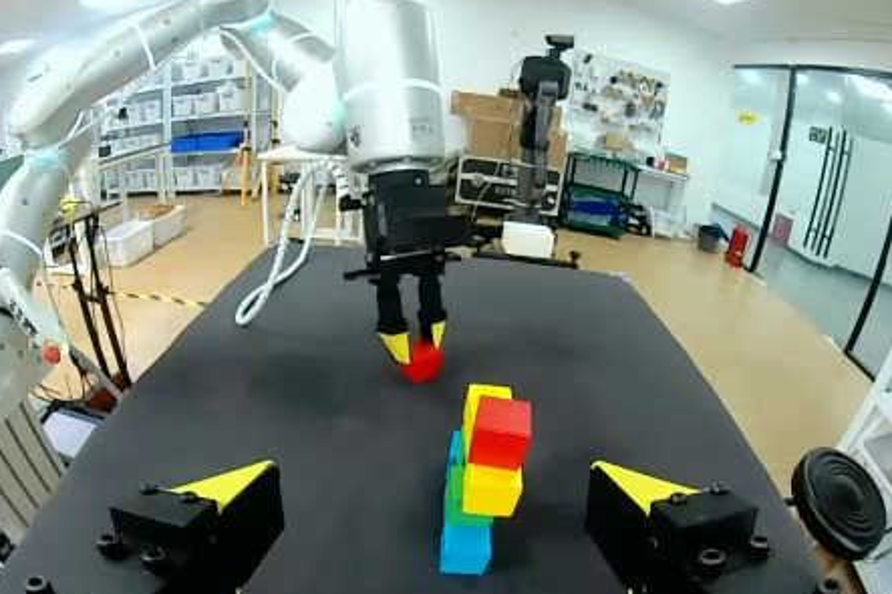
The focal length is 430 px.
Q: Quick check: is the red cube located at column 502, row 425 less than 6cm wide? Reply YES or NO.
A: YES
Q: Relative to the red cube located at column 502, row 425, where is the yellow cube located at column 492, row 490 along the camera's left/right, up/down and forward/back axes? [centimetres] Positive means right and down and forward.
A: [-0.4, 3.9, 0.4]
